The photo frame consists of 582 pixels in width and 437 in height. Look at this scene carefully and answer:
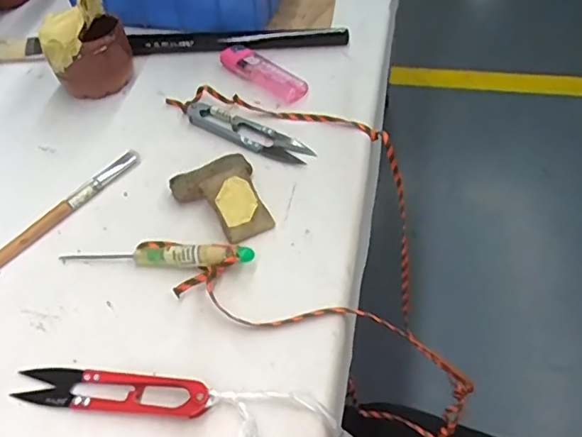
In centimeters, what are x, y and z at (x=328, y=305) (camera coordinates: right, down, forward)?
(2.1, 4.8, 30.8)

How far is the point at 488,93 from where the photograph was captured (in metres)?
1.43

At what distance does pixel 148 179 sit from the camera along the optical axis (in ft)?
1.25

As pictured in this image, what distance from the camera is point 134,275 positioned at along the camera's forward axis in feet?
1.08

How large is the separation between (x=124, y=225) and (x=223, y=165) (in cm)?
7.4

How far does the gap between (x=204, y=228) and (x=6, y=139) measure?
0.613ft

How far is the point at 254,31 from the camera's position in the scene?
464 mm

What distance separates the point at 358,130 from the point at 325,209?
0.251 feet

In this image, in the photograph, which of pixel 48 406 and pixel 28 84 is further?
pixel 28 84

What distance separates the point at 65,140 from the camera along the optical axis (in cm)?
41.6

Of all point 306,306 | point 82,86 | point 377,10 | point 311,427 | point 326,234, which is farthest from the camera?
point 377,10

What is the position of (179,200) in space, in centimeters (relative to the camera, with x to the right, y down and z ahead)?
(-7.1, -1.2, 35.9)

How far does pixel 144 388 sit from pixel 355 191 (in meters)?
0.17

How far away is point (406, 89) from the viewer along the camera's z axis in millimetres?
1540

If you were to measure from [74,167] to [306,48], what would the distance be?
204 mm

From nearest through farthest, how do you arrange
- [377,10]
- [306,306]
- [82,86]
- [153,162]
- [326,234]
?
[306,306] → [326,234] → [153,162] → [82,86] → [377,10]

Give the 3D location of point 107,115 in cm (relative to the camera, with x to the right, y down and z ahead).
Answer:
(-14.1, -7.9, 43.2)

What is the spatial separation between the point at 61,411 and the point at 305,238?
160 mm

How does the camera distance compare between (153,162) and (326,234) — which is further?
(153,162)

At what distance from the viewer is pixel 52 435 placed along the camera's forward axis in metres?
0.27

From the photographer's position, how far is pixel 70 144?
0.41 meters

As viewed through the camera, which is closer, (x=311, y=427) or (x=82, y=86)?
(x=311, y=427)

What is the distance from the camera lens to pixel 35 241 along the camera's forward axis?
34.9 cm
